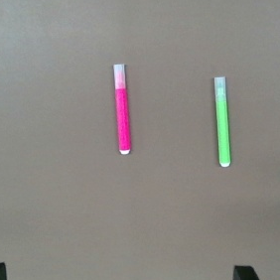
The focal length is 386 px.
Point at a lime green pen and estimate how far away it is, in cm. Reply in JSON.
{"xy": [224, 122], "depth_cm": 56.8}
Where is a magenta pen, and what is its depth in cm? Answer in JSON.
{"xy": [121, 109], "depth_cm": 57.5}
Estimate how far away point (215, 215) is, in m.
0.595
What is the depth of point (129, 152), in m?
0.587
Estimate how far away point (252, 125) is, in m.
0.570
